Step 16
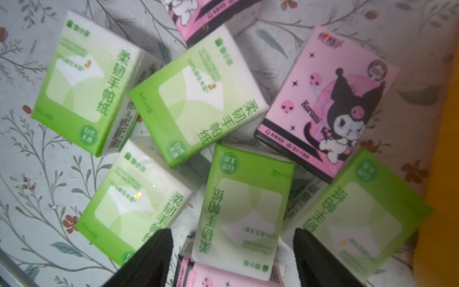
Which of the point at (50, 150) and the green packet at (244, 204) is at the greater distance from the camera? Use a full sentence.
Comparing how far the point at (50, 150) and the green packet at (244, 204) are from the camera, the farther is the point at (50, 150).
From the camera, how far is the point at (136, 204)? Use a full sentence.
The distance between the lens and the point at (136, 204) is 112 millimetres.
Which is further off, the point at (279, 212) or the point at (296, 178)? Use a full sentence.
Of the point at (279, 212) and the point at (296, 178), the one farther from the camera is the point at (296, 178).
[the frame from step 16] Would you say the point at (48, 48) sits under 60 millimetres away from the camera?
No
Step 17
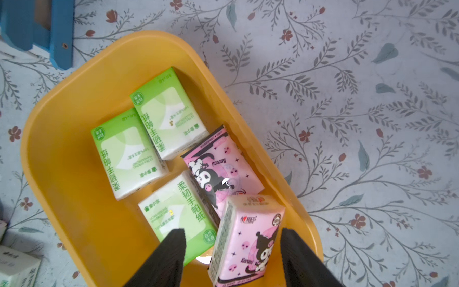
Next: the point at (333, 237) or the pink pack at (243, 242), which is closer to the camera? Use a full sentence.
Checking the point at (333, 237) against the pink pack at (243, 242), the one with less depth is the pink pack at (243, 242).
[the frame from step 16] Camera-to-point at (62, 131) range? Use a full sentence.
By my estimate, the point at (62, 131) is 114 millimetres from the camera.
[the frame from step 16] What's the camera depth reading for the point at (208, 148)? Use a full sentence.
From the lens, the point at (208, 148) is about 134 millimetres away.
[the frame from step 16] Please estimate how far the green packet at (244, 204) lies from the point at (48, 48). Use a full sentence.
The 3D distance between the green packet at (244, 204) and the point at (48, 48) comes to 193 millimetres.
